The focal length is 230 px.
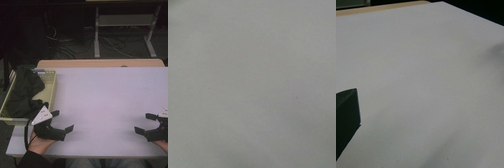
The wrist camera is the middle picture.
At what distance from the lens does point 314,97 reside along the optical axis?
0.207 m

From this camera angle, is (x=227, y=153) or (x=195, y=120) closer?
(x=227, y=153)

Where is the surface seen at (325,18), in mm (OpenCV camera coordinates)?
(86, -76, 276)

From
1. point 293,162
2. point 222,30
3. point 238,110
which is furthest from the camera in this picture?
point 222,30

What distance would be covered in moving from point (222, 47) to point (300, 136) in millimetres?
146

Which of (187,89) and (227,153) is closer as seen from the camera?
(227,153)

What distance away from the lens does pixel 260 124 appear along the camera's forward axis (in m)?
0.199

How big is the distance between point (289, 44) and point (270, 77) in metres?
0.051

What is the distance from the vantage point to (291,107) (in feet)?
0.673

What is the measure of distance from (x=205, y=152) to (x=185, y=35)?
17.7cm

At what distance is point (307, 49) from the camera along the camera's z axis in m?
0.248

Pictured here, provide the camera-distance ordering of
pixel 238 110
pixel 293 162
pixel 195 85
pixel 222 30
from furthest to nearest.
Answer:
pixel 222 30 → pixel 195 85 → pixel 238 110 → pixel 293 162

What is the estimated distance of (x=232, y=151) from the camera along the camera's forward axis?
0.188 m

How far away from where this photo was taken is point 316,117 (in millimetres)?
194

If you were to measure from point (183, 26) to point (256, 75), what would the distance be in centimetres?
15.3

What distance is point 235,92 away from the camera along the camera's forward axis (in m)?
0.228

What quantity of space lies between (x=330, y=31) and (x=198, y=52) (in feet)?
0.501

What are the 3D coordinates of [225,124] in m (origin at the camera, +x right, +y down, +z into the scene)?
(-0.024, 0.036, 0.206)

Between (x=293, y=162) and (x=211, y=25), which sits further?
(x=211, y=25)

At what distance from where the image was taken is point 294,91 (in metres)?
0.215

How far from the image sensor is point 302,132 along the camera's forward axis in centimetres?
18.7

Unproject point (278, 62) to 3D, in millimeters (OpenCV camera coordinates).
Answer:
(28, -22, 244)

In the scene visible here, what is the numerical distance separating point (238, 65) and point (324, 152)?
127 millimetres
